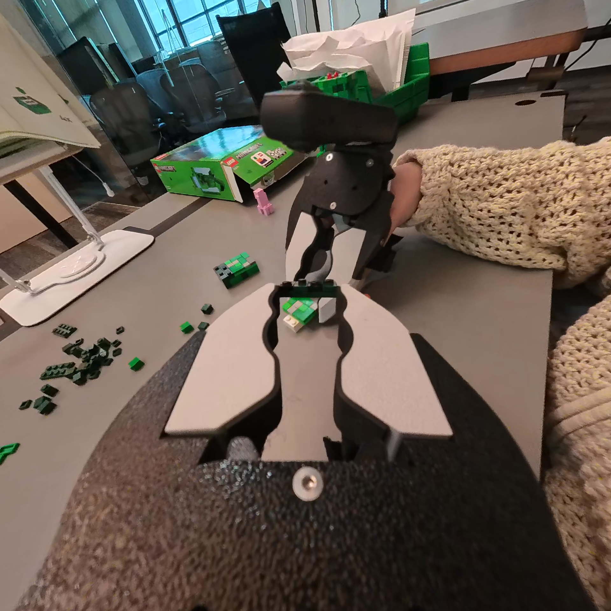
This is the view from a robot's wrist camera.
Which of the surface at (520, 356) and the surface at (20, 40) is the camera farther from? the surface at (20, 40)
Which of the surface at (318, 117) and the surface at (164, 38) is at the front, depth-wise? the surface at (318, 117)
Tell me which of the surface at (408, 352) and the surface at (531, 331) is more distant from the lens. the surface at (531, 331)
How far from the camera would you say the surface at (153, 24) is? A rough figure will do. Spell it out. four hundred twenty-three centimetres
